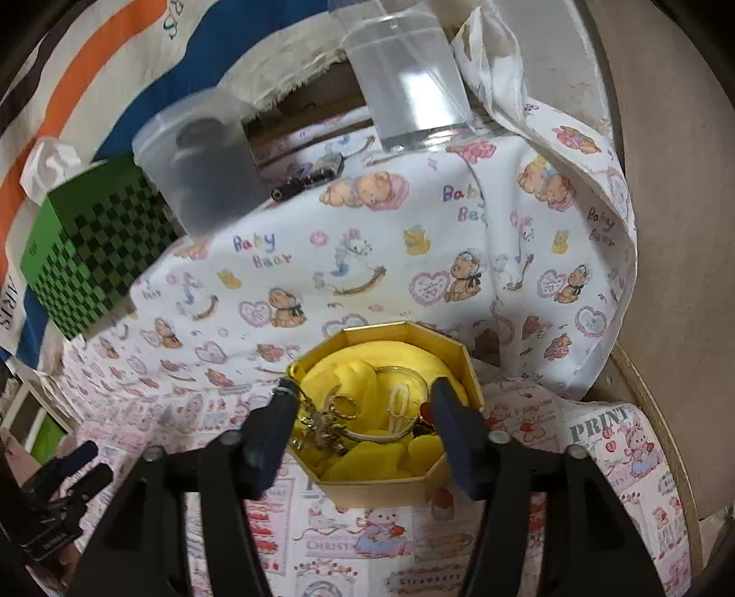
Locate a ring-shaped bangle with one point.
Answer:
(395,404)

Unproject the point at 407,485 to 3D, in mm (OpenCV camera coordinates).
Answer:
(18, 77, 106)

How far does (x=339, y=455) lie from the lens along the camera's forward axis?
139 millimetres

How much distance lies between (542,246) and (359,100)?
208 mm

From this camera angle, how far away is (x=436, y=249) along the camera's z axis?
0.541ft

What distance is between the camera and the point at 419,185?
0.139m

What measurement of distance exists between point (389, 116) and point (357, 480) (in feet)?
0.715

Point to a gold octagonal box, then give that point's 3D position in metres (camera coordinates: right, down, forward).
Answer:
(381, 493), at (0.008, 0.087, 0.113)

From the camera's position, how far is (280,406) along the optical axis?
89 millimetres

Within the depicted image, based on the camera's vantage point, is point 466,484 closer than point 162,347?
Yes

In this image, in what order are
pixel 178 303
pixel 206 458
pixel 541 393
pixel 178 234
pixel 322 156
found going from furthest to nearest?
pixel 178 234, pixel 322 156, pixel 178 303, pixel 541 393, pixel 206 458

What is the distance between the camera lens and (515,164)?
0.407 ft

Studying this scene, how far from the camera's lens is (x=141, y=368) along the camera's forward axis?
251mm

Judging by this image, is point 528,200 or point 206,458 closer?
point 206,458

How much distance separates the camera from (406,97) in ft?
0.487

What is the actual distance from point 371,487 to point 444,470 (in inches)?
1.41

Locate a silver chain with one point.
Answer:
(321, 422)

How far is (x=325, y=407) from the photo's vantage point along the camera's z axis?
16.6cm

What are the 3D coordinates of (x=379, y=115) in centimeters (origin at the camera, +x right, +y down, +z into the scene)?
(0.9, -13.2, 15.8)

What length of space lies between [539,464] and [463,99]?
19.4 cm
